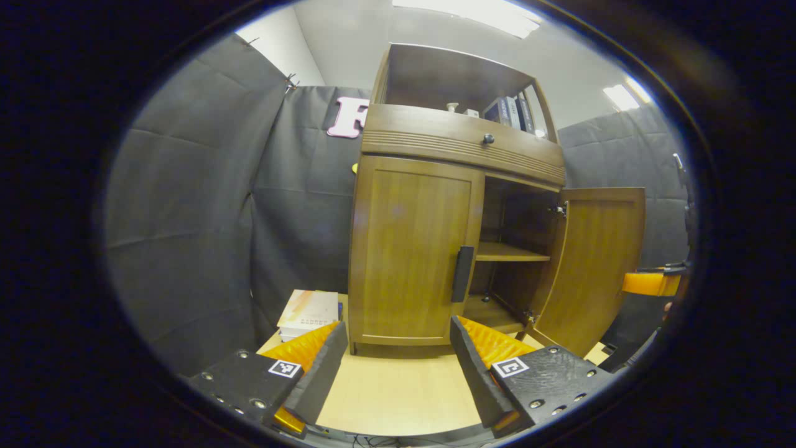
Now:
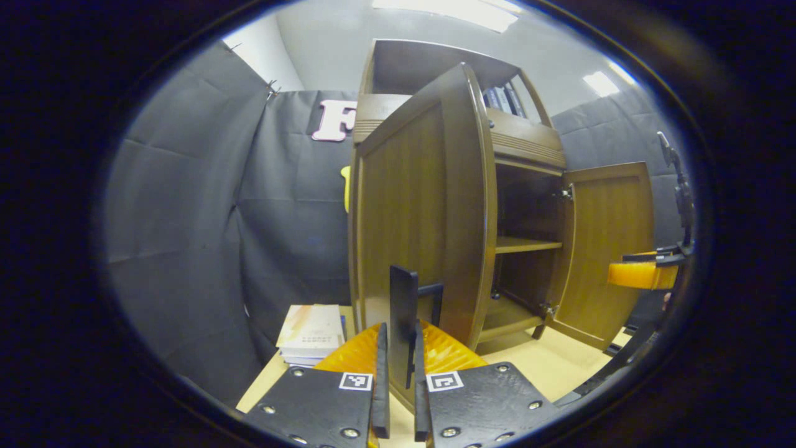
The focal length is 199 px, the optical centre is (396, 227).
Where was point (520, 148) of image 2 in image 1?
[514, 164]
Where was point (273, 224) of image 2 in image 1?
[285, 213]
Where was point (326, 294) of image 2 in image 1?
[328, 282]
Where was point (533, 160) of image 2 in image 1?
[524, 176]
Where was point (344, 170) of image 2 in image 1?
[355, 167]
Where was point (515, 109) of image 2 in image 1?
[523, 120]
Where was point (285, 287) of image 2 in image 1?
[290, 273]
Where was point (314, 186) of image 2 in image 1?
[326, 180]
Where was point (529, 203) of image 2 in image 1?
[521, 211]
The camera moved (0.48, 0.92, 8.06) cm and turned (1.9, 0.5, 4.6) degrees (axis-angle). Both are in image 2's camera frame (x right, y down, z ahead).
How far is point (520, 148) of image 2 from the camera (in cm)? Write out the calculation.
Same point in image 1: (514, 164)
Lens distortion: too large to triangulate
Depth ≈ 35.0 cm
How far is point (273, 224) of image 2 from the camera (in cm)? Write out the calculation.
Same point in image 1: (285, 213)
Lens distortion: too large to triangulate
Depth ≈ 80.7 cm
